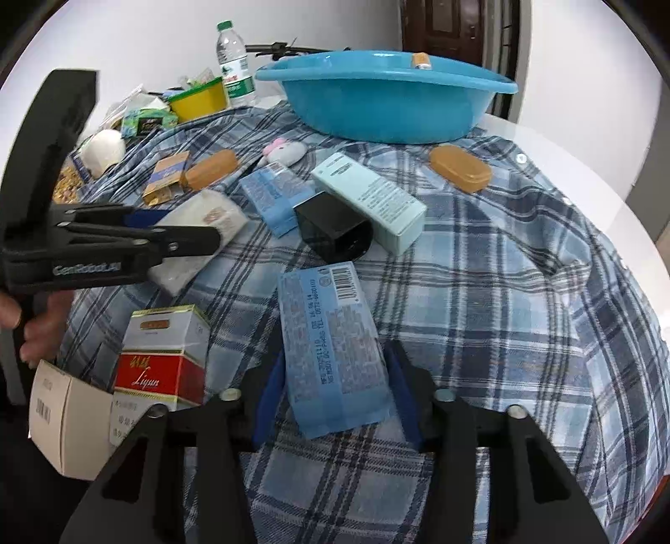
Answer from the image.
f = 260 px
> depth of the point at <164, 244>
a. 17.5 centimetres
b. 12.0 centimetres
b
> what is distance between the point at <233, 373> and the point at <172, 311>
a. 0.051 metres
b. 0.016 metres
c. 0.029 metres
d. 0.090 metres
a
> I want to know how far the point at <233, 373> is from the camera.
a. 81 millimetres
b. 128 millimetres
b
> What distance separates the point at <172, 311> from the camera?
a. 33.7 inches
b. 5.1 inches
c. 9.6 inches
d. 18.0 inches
b
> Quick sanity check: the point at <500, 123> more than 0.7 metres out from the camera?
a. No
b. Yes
a
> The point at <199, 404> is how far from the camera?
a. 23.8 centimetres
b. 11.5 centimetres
b
